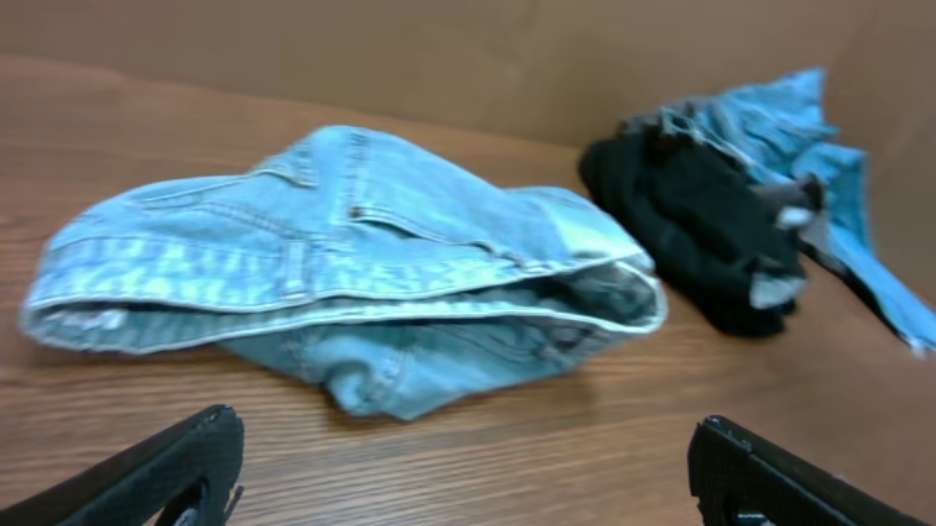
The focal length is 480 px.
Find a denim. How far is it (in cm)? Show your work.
Pixel: (414, 285)
Endpoints: (89, 209), (637, 335)
Apparent size = √((637 − 89)² + (335 − 209)²) = 562 px
Real size ≈ 32.5 cm
Distance = focal length × real size / apparent size = 480 × 32.5 / 562 = 27.8 cm
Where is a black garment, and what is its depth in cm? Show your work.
Pixel: (661, 180)
Endpoints: (657, 263), (746, 185)
Apparent size = √((746 − 657)² + (263 − 185)²) = 118 px
Real size ≈ 13.4 cm
Distance = focal length × real size / apparent size = 480 × 13.4 / 118 = 54.5 cm
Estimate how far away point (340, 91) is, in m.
0.575
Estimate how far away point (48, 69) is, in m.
0.438
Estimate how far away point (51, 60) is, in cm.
45.0
